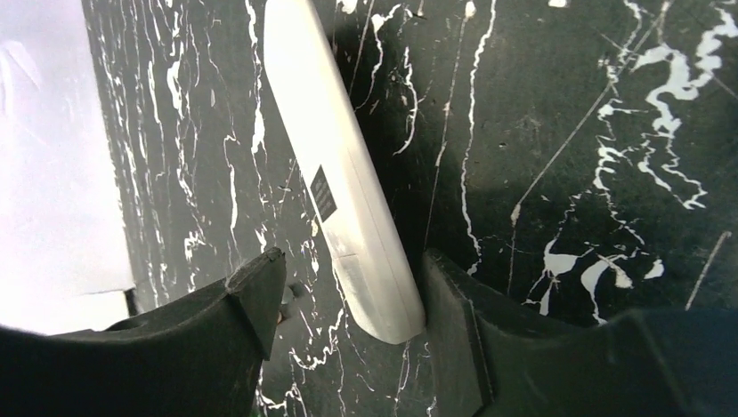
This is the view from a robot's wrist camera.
Question: How far away from the viewer does the spot at pixel x=349, y=108 sit, in cm?
Answer: 13.1 cm.

Question: Report the depth value at the spot at pixel x=179, y=340. In cm, please.
Answer: 6.8 cm.

Question: Straight-line distance, the spot at pixel x=173, y=159 to the spot at pixel x=349, y=108, in cm?
Answer: 26.8 cm.

Question: What is the true 3D distance from the spot at pixel x=179, y=340 to the spot at pixel x=375, y=61, in cm?
Answer: 12.1 cm.

Question: Find the distance between the spot at pixel x=541, y=137 and the camera. In cm, please.
Answer: 11.2 cm.

Question: I'd like to know which is nearer the camera: the spot at pixel x=173, y=159 or the spot at pixel x=610, y=281.
Answer: The spot at pixel x=610, y=281.

Question: I need to know: is the spot at pixel x=375, y=61 nearer the camera than the spot at pixel x=214, y=242 is? Answer yes or no.
Answer: Yes.

